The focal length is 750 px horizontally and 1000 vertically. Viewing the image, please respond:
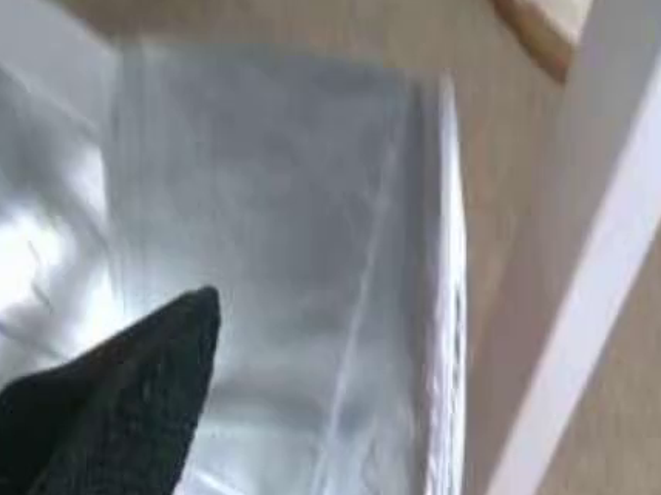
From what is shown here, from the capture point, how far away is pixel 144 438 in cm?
9.8

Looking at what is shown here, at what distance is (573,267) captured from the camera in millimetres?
242

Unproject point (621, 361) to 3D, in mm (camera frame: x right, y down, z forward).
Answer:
(222, 65, 541)

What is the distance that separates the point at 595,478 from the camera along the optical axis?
18.99 inches

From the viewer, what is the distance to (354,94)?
240 mm

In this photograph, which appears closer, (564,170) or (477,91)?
(564,170)

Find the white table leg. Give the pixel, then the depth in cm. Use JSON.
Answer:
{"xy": [627, 154], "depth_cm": 21.3}

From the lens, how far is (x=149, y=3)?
2.322ft

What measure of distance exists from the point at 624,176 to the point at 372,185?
0.271ft

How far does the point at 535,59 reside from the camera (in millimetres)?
755

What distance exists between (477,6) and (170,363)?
2.414ft

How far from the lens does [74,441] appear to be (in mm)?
84

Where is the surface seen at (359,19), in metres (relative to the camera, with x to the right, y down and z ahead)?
(0.031, -0.167, 0.741)

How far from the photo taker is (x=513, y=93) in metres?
0.72

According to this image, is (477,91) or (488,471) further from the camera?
(477,91)

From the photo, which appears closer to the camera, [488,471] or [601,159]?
[601,159]

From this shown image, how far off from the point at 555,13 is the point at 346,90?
59.7cm

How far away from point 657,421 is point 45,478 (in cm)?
51.3
